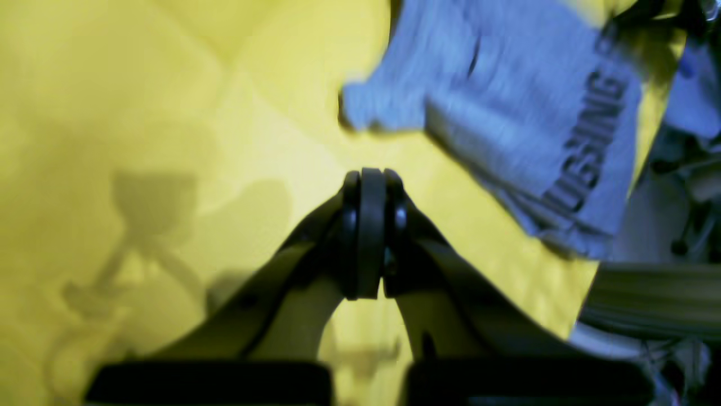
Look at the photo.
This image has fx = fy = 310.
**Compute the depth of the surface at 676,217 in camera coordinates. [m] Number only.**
1.507

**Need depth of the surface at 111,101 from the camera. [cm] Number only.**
19.7

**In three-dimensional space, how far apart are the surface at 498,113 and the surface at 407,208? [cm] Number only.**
21.5

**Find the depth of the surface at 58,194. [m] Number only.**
0.184

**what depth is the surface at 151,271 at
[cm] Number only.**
19.6

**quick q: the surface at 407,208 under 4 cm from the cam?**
Nope.

